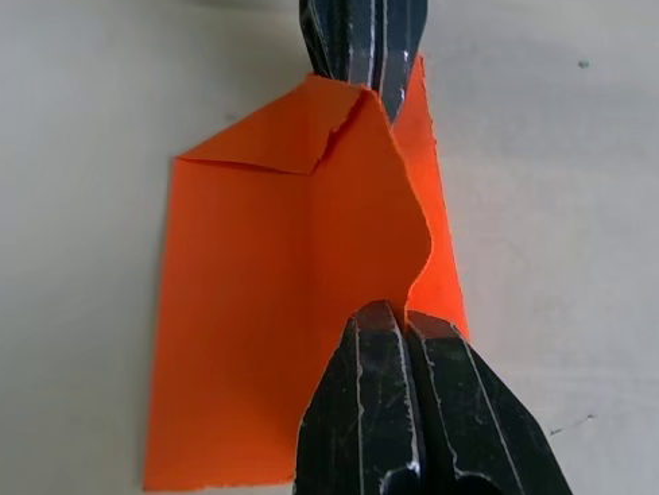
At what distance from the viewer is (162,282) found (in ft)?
0.391

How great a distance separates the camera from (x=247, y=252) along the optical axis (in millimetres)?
127

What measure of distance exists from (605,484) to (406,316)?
73 millimetres

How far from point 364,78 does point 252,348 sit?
6.9 cm

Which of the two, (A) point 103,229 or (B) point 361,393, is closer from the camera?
(B) point 361,393

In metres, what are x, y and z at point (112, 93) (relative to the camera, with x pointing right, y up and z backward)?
(-0.053, 0.038, -0.134)

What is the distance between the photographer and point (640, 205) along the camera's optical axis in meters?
0.159

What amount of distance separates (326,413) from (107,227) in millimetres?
75

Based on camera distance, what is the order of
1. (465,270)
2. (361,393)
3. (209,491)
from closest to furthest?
(361,393)
(209,491)
(465,270)

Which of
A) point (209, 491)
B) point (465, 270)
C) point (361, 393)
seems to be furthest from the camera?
point (465, 270)

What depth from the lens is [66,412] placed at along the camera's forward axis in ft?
0.329

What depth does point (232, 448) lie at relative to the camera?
0.345 ft

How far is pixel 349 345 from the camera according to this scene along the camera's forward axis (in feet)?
0.250

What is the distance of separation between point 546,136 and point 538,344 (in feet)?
0.230

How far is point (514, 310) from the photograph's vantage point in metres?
0.132

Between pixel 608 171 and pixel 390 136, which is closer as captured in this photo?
pixel 390 136

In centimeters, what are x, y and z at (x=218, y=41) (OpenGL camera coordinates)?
(-3.0, 5.7, -14.9)

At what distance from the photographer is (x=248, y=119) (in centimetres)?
14.0

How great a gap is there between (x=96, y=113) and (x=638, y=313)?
15.0 cm

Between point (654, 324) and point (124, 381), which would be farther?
point (654, 324)

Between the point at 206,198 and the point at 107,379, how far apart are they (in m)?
0.048

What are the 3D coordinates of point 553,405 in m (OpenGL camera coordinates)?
(0.053, -0.038, -0.122)

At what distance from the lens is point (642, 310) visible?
0.142 metres
